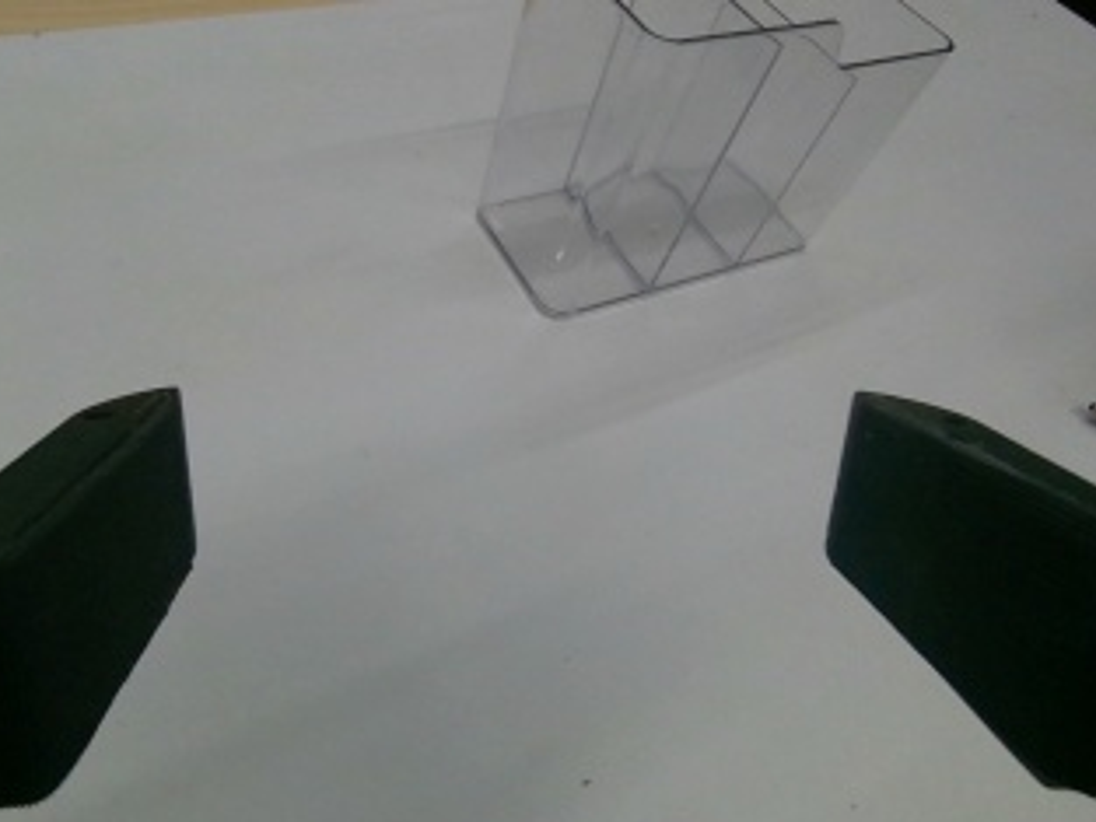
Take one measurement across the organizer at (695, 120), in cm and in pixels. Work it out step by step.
Actual span: about 13.0 cm
Edge pixels: (491, 159), (866, 159)
Apparent span = 866 - 491 = 375 px
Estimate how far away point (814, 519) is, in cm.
23.3
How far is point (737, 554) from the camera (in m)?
0.22
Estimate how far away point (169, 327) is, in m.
0.23
